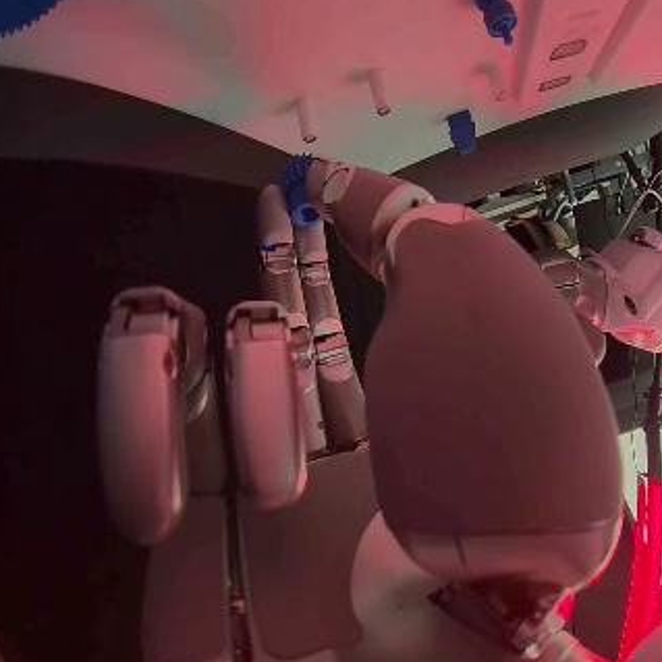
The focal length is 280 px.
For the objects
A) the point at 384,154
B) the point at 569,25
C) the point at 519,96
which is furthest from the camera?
the point at 384,154

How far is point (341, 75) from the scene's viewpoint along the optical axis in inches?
4.66

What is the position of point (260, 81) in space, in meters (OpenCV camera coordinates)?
(-0.037, -0.093, 0.111)

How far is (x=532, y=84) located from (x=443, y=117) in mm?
73

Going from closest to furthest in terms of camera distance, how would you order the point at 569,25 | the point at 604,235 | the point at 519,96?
the point at 569,25 < the point at 519,96 < the point at 604,235

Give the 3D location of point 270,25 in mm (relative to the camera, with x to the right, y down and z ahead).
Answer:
(-28, -92, 81)

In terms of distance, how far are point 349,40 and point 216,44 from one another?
0.188 ft

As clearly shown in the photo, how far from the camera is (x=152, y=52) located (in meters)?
0.07

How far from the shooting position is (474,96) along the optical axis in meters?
0.15

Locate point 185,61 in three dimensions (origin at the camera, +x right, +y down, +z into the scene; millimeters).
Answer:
(-64, -84, 85)

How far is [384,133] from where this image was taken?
0.19m

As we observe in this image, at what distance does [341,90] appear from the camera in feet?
0.43

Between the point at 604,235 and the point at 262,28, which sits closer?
the point at 262,28

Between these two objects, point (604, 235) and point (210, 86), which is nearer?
point (210, 86)

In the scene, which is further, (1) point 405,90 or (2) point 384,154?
(2) point 384,154

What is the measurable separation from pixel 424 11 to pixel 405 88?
5.7cm

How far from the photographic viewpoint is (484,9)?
0.08 metres

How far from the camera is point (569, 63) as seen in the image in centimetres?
10.2

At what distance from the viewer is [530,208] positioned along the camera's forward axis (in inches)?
49.69

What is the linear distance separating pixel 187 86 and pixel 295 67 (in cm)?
5.1

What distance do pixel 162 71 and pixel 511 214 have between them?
1.77 meters

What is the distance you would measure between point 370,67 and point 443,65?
4.5cm

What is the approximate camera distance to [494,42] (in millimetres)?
101
